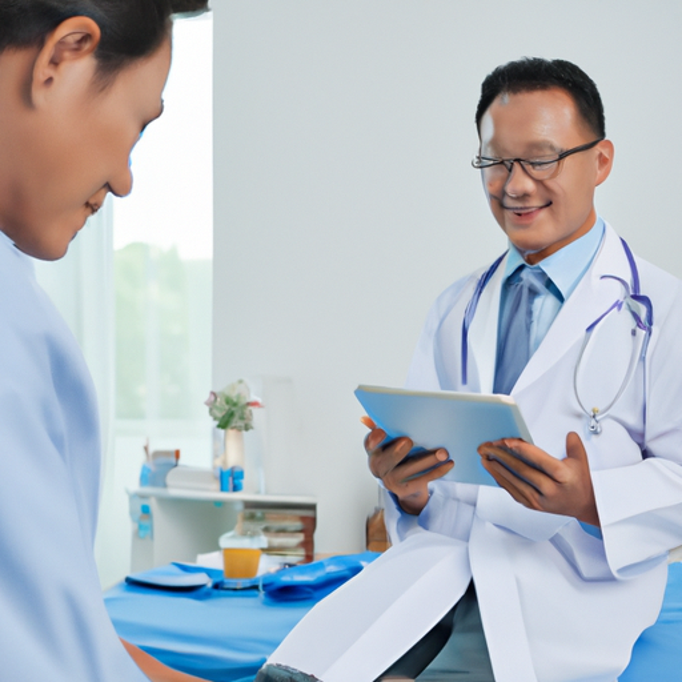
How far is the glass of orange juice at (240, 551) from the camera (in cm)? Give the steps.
Edges: (218, 543), (267, 543)
Physical size ≈ 13.6 cm
Size in pixels = 267 - 218 = 49 px
Focal length ≈ 800 px
Distance from the camera = focal length · physical size / size in pixels = 800 · 13.6 / 49 = 222.0 cm
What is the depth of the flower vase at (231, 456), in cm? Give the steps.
Edges: (231, 428), (231, 491)
Physical size ≈ 23.6 cm
Size in pixels = 491 - 428 = 63 px
Distance from the camera = focal length · physical size / size in pixels = 800 · 23.6 / 63 = 299.7 cm
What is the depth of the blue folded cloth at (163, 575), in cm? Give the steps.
Edges: (128, 575), (211, 583)
Physical size ≈ 22.2 cm
Size in pixels = √((211 - 128)² + (583 - 575)²) = 83 px
Distance from the camera = focal length · physical size / size in pixels = 800 · 22.2 / 83 = 214.0 cm
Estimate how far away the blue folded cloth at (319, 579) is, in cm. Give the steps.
Edges: (260, 584), (378, 555)
Physical size ≈ 31.6 cm
Size in pixels = √((378 - 260)² + (584 - 555)²) = 122 px
Distance from the camera = focal length · physical size / size in pixels = 800 · 31.6 / 122 = 207.2 cm
